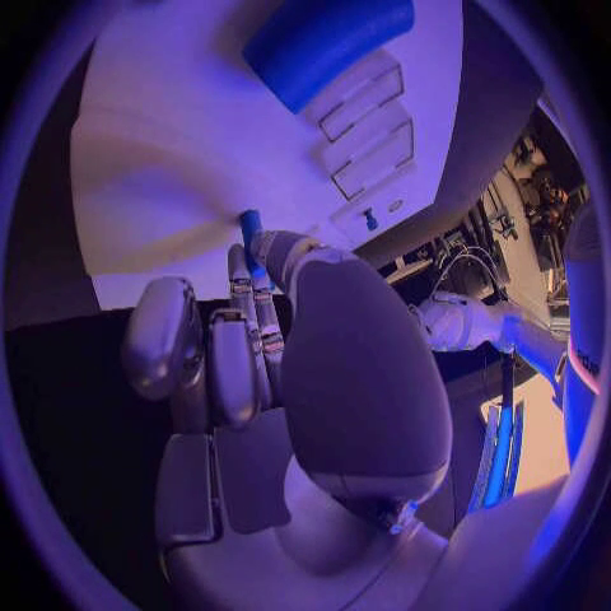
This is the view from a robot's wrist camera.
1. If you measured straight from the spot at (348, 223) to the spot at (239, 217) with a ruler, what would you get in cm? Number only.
13.8
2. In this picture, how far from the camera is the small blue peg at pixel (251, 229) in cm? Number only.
12.1
